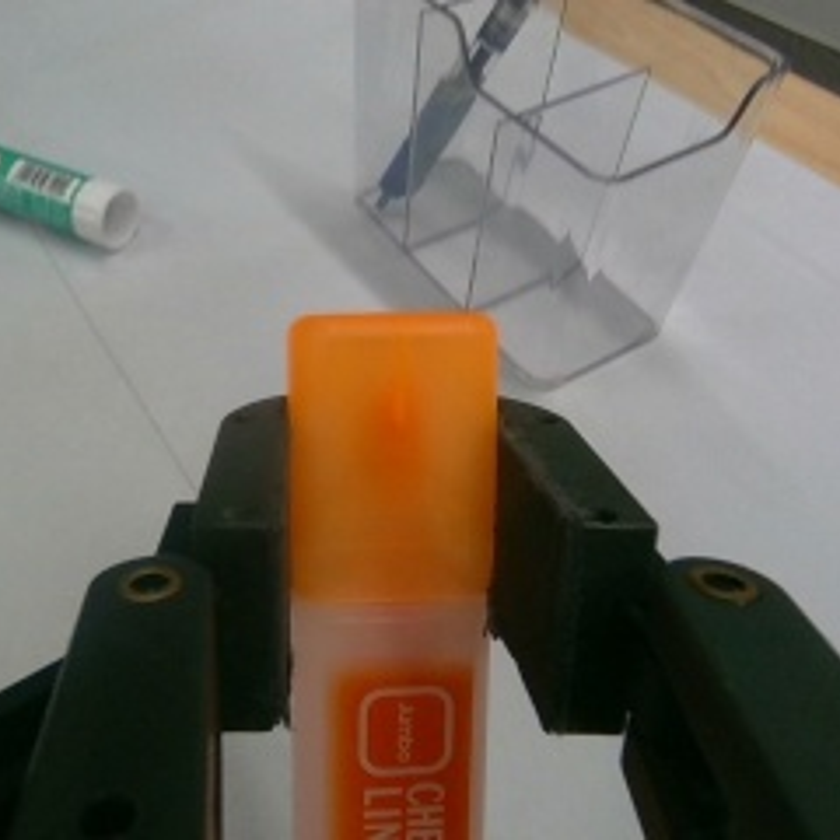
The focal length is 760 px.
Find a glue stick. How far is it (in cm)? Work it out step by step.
Pixel: (57, 197)
Edge pixels: (20, 215), (40, 158)
Apparent size = √((40 − 20)² + (215 − 158)²) = 60 px
Real size ≈ 2.4 cm
Depth = focal length × real size / apparent size = 760 × 2.4 / 60 = 30.4 cm
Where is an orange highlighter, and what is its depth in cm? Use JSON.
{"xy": [390, 404], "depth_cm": 9.1}
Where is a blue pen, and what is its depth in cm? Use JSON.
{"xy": [449, 106], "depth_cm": 23.5}
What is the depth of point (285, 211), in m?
0.322
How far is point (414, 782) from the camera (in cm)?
9.5
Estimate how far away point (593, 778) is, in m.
0.188
